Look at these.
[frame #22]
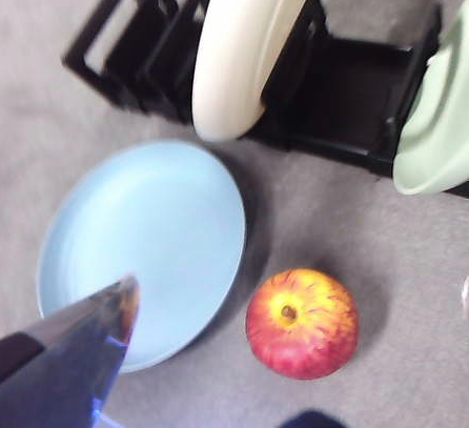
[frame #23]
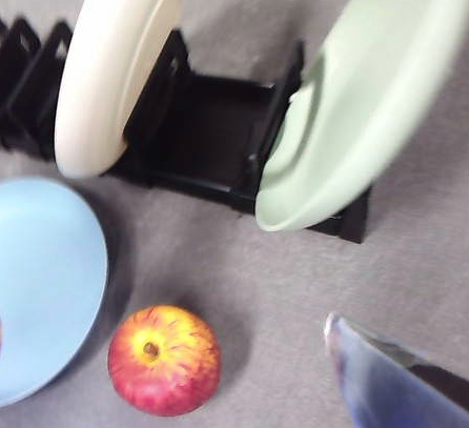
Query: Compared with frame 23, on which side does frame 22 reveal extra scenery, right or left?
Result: Left.
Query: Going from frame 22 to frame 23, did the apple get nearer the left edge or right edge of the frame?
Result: Left edge.
